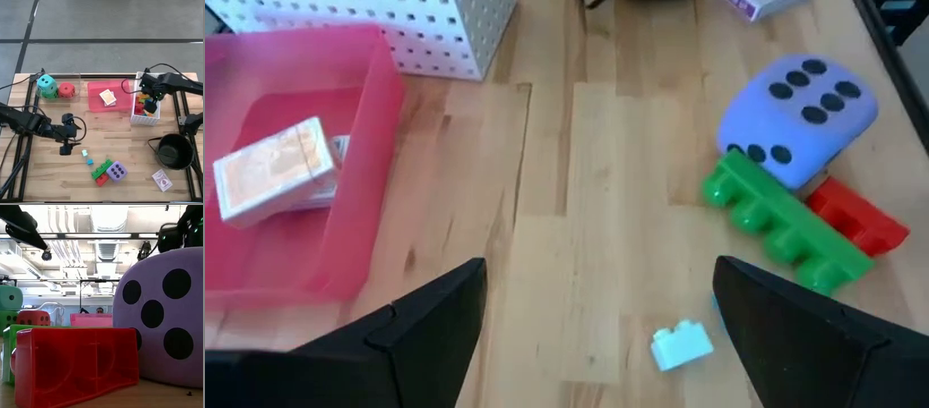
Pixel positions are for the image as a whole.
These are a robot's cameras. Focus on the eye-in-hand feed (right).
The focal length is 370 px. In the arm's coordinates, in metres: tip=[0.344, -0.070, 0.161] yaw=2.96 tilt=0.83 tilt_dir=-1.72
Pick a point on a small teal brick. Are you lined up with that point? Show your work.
Small teal brick: pixel (680, 345)
Going straight down, the gripper lands at: (595, 346)
Gap right in the image ≈ 0.055 m
Gap up in the image ≈ -0.004 m
Image right, in the arm's axes = (cos(yaw), sin(yaw)) = (cos(2.96), sin(2.96)) = (-0.984, 0.181)
Image up, in the arm's axes = (-sin(yaw), cos(yaw)) = (-0.181, -0.984)
Move = gap right * image right + gap up * image up = 0.055 * (-0.984, 0.181) + (-0.004) * (-0.181, -0.984) = (-0.053, 0.014) m
Goal = tip + move = (0.344, -0.070) + (-0.053, 0.014) = (0.291, -0.056) m
Length of the move = sqrt((-0.053)^2 + 0.014^2) = 0.055 m
Lined up (within 0.02 m)? 0.055 >= 0.02, so no
